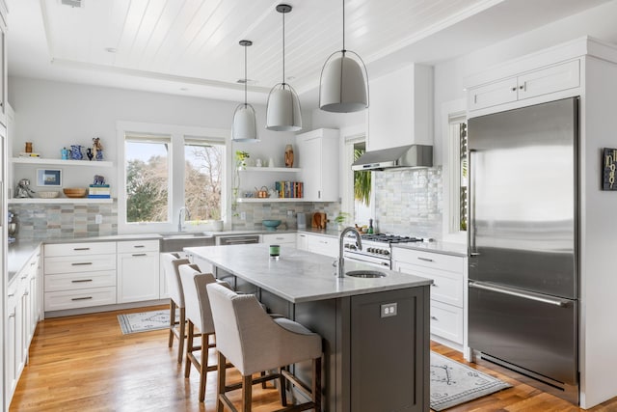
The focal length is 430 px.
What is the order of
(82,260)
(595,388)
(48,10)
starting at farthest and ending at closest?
(82,260), (48,10), (595,388)

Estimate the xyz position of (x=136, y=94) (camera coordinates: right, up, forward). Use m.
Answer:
(-2.27, 1.47, 5.68)

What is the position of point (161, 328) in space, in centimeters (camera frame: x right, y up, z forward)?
(-152, -127, 447)

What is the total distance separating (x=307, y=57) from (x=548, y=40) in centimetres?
225

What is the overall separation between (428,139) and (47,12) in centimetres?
362

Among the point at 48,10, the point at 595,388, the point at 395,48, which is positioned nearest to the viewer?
the point at 595,388

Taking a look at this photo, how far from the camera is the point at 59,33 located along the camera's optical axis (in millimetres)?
3873

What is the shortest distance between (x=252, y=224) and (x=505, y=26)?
4.23 meters

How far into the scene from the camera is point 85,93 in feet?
17.7

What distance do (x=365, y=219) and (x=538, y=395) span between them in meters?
3.16

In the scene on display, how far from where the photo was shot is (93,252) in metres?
4.96

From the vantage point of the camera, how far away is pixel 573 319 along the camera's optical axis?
2752mm

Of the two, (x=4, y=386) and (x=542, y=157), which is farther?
(x=542, y=157)

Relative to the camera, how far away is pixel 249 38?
4.00m

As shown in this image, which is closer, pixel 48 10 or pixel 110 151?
pixel 48 10

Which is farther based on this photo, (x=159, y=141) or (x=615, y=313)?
(x=159, y=141)

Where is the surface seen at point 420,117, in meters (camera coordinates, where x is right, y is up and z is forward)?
(1.17, 0.92, 4.50)

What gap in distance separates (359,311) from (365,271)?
539 mm

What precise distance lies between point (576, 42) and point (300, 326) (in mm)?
2468

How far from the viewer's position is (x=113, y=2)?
3.25 meters

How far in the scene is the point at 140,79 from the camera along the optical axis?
5145 millimetres

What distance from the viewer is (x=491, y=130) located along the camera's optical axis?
3254 mm

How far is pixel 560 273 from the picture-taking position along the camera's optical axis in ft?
9.19
